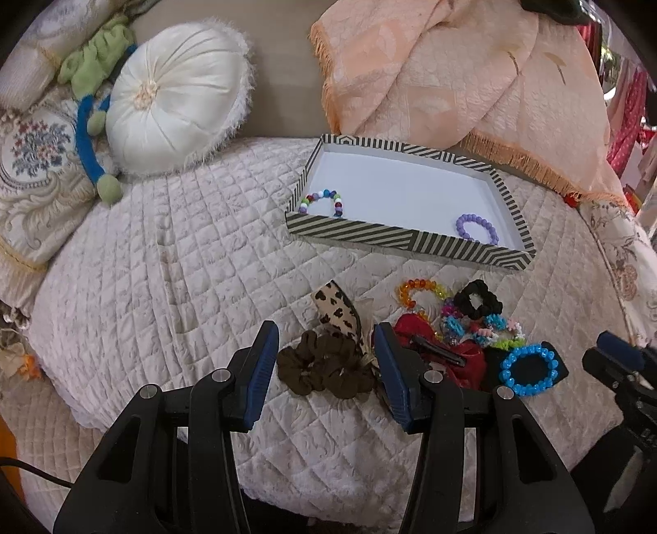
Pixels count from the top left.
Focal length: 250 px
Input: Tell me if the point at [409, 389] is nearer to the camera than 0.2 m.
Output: yes
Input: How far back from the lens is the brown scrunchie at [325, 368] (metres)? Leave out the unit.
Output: 0.183
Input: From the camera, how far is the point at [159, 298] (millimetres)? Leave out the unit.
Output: 249
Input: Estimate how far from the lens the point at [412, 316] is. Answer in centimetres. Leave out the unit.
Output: 21.7
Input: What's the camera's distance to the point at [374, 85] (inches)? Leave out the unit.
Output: 15.0
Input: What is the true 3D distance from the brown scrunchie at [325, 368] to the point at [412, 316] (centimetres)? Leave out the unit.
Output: 9.2
